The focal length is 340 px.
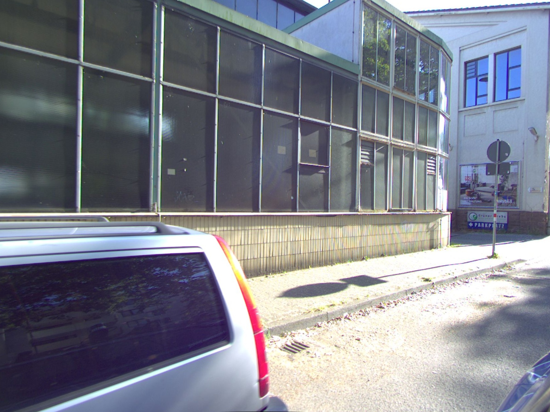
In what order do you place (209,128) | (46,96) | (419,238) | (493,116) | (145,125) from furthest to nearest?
(493,116) > (419,238) > (209,128) > (145,125) > (46,96)

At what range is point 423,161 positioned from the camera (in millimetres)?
10459

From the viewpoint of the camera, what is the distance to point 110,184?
467 centimetres

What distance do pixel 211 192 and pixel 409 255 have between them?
5883 mm

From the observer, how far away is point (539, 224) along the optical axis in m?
17.9

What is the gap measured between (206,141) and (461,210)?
64.6 feet

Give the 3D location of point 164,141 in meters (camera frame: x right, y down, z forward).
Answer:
(-1.68, -0.95, 5.14)

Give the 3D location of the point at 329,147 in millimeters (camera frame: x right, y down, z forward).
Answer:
(1417, -1474, 8984)

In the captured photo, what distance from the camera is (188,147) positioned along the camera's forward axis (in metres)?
5.41

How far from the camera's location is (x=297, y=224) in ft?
22.7

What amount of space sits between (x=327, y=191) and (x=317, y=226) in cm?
88

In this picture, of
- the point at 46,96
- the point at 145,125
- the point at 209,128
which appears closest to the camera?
the point at 46,96

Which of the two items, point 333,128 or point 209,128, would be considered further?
point 333,128

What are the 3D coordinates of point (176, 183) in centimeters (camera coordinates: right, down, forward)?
(-157, -34, 534)

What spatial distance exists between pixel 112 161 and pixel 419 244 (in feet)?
28.0

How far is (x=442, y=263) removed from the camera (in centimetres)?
804

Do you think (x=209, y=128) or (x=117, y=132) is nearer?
(x=117, y=132)

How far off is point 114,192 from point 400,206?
7393 mm

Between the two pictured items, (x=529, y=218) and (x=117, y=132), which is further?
(x=529, y=218)

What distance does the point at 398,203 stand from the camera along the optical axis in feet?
31.0

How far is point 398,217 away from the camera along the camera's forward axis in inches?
367

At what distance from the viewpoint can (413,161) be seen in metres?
9.98

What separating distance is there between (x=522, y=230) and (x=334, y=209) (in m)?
15.8
